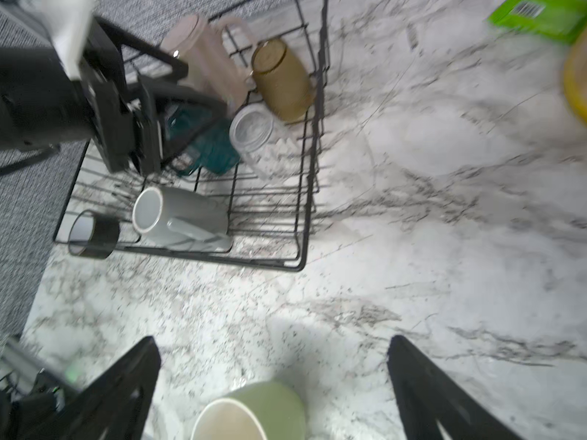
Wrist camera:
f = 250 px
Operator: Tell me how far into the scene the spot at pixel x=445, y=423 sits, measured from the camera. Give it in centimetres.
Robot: The depth is 7.2 centimetres.
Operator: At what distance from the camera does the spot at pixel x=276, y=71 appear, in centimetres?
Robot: About 29.8 centimetres.
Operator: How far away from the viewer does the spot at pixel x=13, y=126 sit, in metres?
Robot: Estimated at 0.141 metres.
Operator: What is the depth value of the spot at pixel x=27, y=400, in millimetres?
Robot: The camera is 390 millimetres from the spot at pixel x=27, y=400.
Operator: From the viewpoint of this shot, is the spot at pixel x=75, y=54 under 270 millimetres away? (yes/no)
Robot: Yes.
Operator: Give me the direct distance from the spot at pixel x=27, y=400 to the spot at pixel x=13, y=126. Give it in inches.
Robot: Straight line: 20.0 inches.
